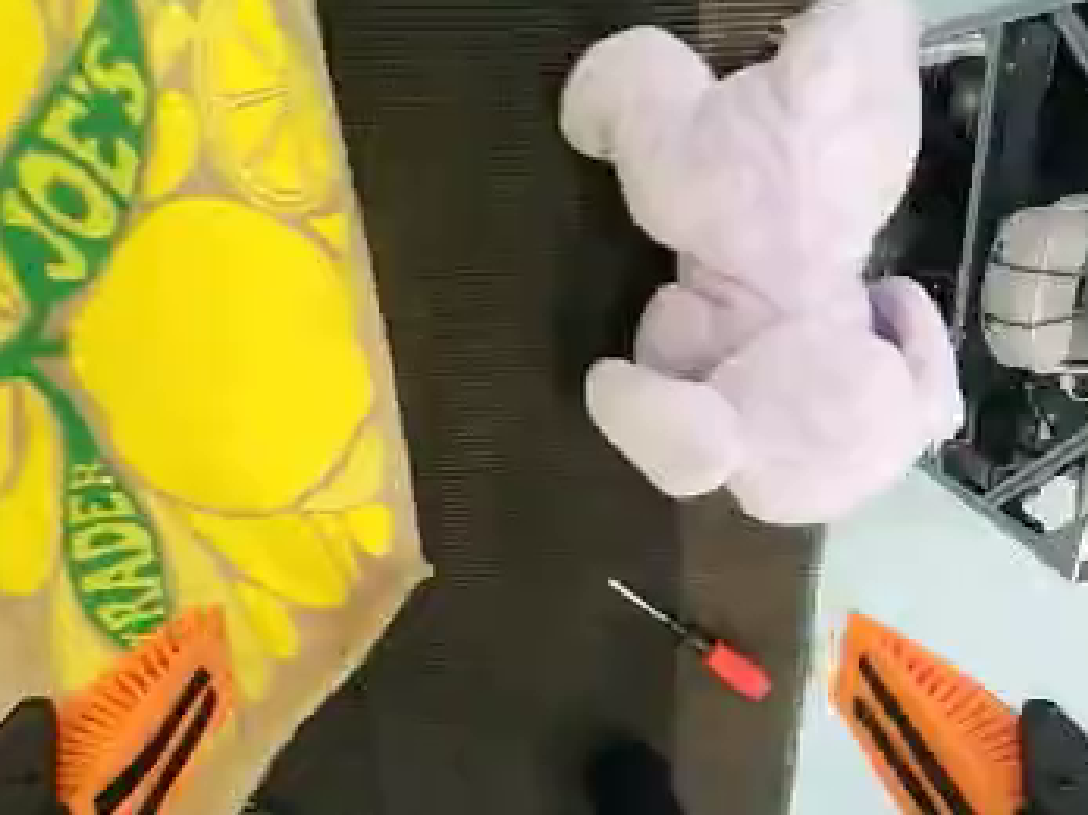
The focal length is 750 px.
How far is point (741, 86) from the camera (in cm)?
37.5
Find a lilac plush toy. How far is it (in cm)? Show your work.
Location: (791, 383)
Edges: (736, 72), (788, 521)
Apparent size = √((788 − 736)² + (521 − 72)²) = 452 px
Real size ≈ 23.3 cm
Distance from the camera = focal length × real size ÷ apparent size = 750 × 23.3 ÷ 452 = 38.7 cm
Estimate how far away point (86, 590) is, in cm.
31.7
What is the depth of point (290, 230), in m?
0.416
